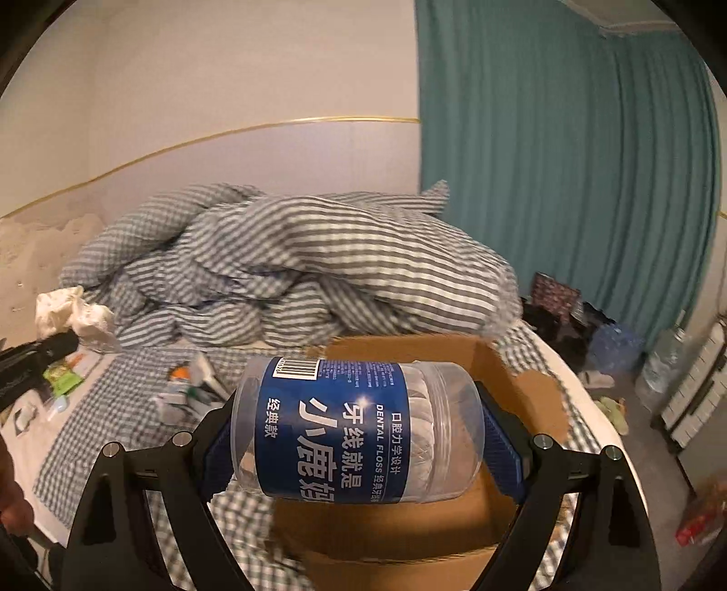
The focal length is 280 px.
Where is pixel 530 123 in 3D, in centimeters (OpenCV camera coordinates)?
(98.3, -106.7, 117.8)

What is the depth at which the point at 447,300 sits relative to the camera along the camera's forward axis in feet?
1.295

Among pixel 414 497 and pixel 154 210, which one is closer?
pixel 414 497

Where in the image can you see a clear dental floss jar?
[355, 428]

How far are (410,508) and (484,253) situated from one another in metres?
0.447

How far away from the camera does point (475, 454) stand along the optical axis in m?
0.084

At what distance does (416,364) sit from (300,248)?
41.5 cm

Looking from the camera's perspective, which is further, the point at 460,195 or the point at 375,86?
the point at 460,195

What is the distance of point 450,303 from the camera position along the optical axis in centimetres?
39.5

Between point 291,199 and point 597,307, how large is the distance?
242.0 cm

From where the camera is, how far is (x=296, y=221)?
0.452 m

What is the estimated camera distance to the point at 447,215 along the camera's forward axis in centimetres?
145.3

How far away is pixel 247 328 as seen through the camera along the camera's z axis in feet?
1.987

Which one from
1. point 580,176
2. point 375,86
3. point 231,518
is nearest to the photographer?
point 231,518

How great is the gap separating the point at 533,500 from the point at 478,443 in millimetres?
36

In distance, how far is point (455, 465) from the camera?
8.3 cm

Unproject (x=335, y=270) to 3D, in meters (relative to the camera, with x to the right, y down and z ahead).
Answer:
(-0.045, -0.055, 0.442)

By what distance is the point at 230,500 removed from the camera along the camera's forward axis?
11.24 inches
